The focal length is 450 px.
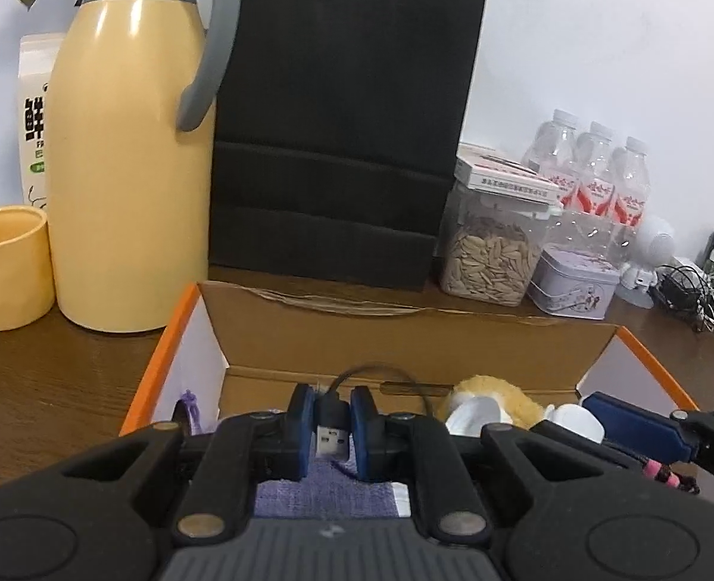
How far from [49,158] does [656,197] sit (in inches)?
30.51

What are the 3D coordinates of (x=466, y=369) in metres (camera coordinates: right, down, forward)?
(0.083, 0.059, 0.324)

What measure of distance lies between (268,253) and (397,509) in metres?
0.329

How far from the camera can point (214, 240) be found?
0.446m

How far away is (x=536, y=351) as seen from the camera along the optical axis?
32.4cm

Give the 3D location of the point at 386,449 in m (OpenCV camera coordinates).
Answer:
(0.007, 0.036, 0.096)

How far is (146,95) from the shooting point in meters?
0.250

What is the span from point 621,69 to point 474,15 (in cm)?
29.8

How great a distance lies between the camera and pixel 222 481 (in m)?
0.070

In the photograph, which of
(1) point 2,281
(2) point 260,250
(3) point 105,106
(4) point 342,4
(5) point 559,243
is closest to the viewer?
(3) point 105,106

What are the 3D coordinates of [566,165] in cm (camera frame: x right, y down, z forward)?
(27.3, -16.0, 51.7)

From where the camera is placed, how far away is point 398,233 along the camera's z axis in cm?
45.3

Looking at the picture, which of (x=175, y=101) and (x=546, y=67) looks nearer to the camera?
(x=175, y=101)

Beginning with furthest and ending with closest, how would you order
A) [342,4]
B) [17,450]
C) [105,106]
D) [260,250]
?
[260,250]
[342,4]
[105,106]
[17,450]

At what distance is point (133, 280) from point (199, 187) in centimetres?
8.7

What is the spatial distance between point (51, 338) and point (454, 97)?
416 mm

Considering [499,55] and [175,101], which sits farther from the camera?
[499,55]

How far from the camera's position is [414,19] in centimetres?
36.1

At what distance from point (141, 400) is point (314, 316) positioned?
0.457 ft

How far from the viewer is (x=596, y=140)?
511 millimetres

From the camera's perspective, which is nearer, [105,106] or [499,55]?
[105,106]

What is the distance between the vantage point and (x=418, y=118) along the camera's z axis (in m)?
0.404

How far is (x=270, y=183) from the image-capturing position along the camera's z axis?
0.427 m
